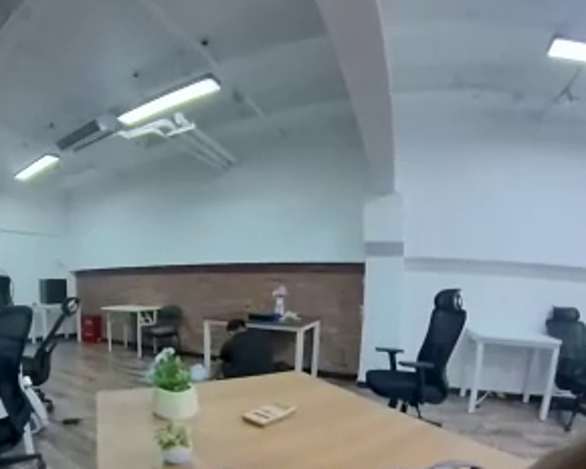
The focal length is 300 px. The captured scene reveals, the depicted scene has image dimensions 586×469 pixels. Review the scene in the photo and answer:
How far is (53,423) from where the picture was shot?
1558mm

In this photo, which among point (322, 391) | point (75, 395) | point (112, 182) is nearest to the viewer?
point (322, 391)

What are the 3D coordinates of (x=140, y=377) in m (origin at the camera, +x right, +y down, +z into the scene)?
(-1.733, 1.574, 2.915)

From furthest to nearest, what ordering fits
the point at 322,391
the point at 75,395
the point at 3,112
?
the point at 3,112 > the point at 75,395 > the point at 322,391

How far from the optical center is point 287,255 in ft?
12.478

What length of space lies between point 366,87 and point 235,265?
2904mm

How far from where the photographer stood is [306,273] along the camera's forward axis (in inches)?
147.68

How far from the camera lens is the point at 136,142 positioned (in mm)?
3504

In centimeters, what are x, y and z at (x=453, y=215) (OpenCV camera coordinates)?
(169.9, -25.8, 322.7)

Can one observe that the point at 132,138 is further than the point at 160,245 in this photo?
No

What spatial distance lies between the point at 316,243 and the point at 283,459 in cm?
326.4

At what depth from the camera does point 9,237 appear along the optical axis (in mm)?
3889

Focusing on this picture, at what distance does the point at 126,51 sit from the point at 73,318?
4.662 m

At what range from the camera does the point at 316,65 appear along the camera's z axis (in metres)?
2.965

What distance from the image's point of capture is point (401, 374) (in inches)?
84.56

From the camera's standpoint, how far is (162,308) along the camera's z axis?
4175mm

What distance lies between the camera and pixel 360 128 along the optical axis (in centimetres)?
206.7

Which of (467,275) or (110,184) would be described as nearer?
(467,275)

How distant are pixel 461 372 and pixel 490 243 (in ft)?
4.557

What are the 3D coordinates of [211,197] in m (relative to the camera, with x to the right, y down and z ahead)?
(-1.110, -0.544, 4.210)

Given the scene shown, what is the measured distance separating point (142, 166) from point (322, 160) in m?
2.842

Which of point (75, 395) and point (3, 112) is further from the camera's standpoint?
point (3, 112)

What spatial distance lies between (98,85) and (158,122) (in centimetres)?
96.6
